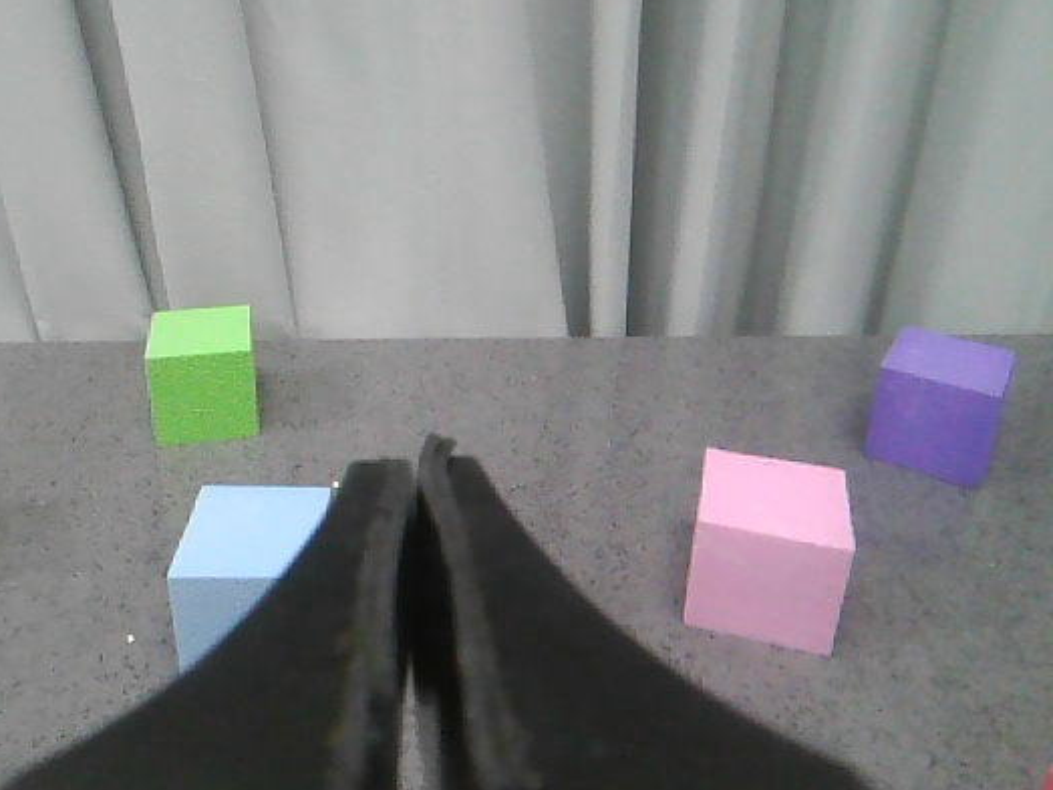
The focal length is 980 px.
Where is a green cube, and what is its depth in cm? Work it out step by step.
Location: (200, 363)
Edges: (194, 310), (207, 440)
Size in pixels = √((207 - 194)² + (440 - 310)²) = 131 px
Actual size ≈ 8.1 cm
Depth = focal length × actual size / size in pixels = 980 × 8.1 / 131 = 60.6 cm
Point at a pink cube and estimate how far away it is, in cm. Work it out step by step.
Location: (774, 551)
Edges: (757, 639), (786, 462)
Size in pixels = √((786 - 757)² + (639 - 462)²) = 179 px
Actual size ≈ 8.0 cm
Depth = focal length × actual size / size in pixels = 980 × 8.0 / 179 = 43.8 cm
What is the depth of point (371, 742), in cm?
6.5
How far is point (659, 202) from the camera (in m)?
0.709
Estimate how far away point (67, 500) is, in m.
0.544
